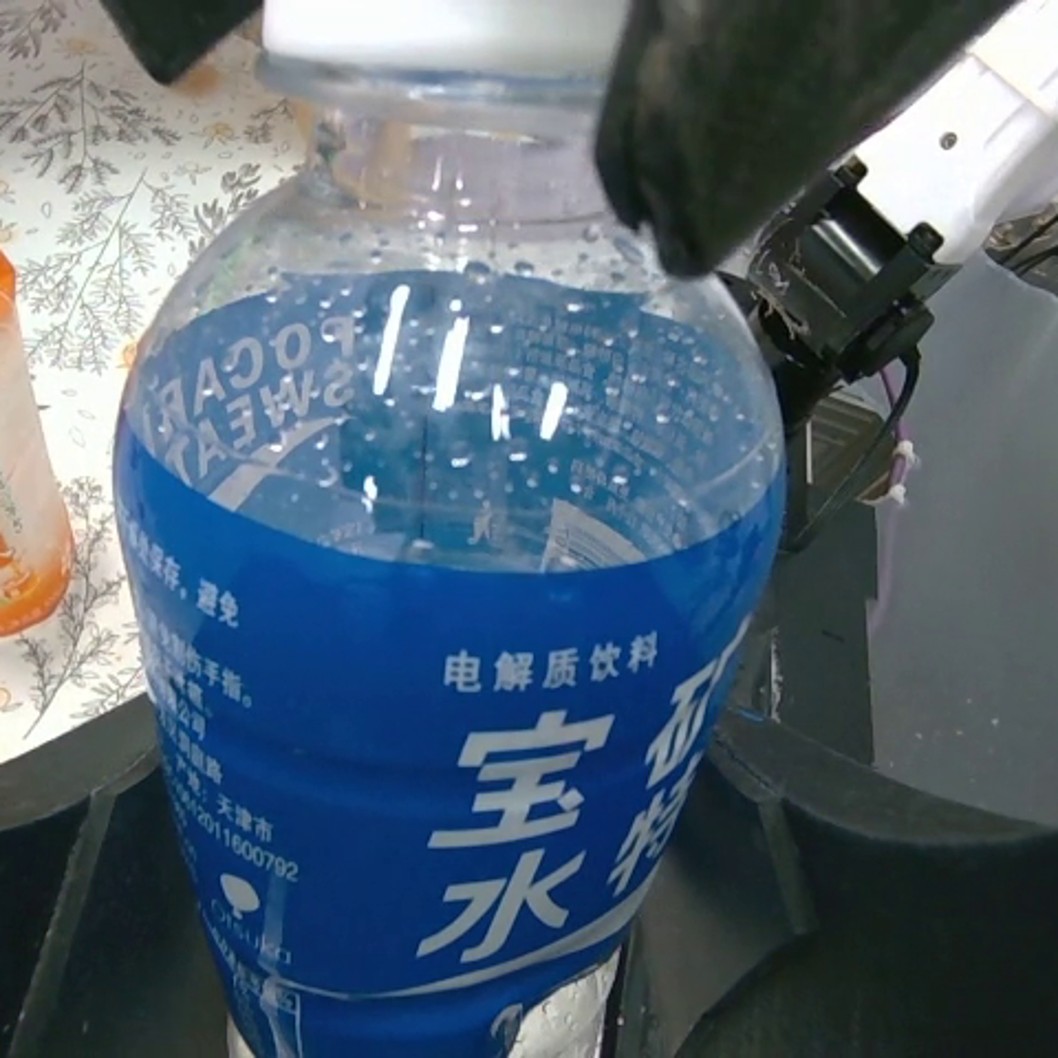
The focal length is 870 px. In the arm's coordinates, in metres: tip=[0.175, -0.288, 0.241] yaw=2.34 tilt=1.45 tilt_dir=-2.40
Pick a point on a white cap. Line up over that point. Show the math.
White cap: at (538, 38)
Where the gripper would land: (312, 886)
Gap right in the picture ≈ -0.016 m (measured in the arm's xy plane; from this camera angle, the point appears right of the landing spot)
Gap up in the picture ≈ 0.002 m
Picture right, in the arm's axes = (cos(yaw), sin(yaw)) = (cos(2.34), sin(2.34)) = (-0.696, 0.718)
Picture up, in the arm's axes = (-sin(yaw), cos(yaw)) = (-0.718, -0.696)
Move = gap right * picture right + gap up * picture up = -0.016 * (-0.696, 0.718) + 0.002 * (-0.718, -0.696) = (0.010, -0.013) m
Target = tip + move = (0.175, -0.288) + (0.010, -0.013) = (0.185, -0.301) m
Distance to move = sqrt(0.010^2 + (-0.013)^2) = 0.016 m
Lined up already (within 0.02 m)? 0.016 < 0.02, so yes
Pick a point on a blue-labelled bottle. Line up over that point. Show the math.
Blue-labelled bottle: at (450, 461)
Where the gripper would land: (312, 886)
Gap right in the picture ≈ -0.019 m (measured in the arm's xy plane; from this camera angle, the point appears right of the landing spot)
Gap up in the picture ≈ -0.028 m (measured in the arm's xy plane; from this camera angle, the point appears above the landing spot)
Picture right, in the arm's axes = (cos(yaw), sin(yaw)) = (cos(2.34), sin(2.34)) = (-0.696, 0.718)
Picture up, in the arm's axes = (-sin(yaw), cos(yaw)) = (-0.718, -0.696)
Move = gap right * picture right + gap up * picture up = -0.019 * (-0.696, 0.718) + (-0.028) * (-0.718, -0.696) = (0.033, 0.006) m
Target = tip + move = (0.175, -0.288) + (0.033, 0.006) = (0.208, -0.282) m
Distance to move = sqrt(0.033^2 + 0.006^2) = 0.034 m
Lined up already (within 0.02 m)? 0.034 >= 0.02, so no
